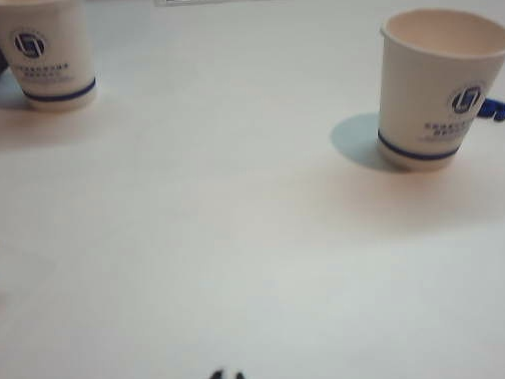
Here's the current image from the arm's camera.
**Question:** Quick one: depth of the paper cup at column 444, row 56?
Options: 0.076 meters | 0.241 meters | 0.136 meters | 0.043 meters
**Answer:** 0.241 meters

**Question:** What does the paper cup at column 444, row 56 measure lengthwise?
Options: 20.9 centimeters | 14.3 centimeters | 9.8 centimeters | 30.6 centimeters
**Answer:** 9.8 centimeters

